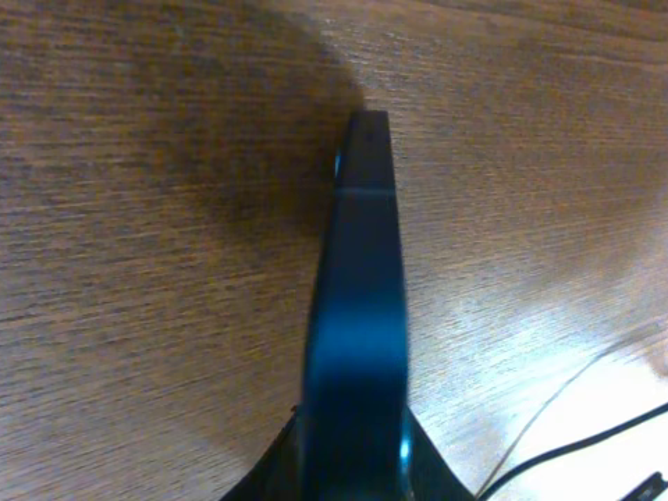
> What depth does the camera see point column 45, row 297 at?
8.3 cm
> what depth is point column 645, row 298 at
23.1 cm
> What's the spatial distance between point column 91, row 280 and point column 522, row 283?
13.5 cm
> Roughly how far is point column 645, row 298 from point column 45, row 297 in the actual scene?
26.5 cm
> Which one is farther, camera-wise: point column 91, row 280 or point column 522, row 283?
point column 522, row 283
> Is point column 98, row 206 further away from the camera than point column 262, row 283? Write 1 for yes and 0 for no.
0
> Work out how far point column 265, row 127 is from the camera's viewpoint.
8.7 cm
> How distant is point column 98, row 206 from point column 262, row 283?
3.7 cm
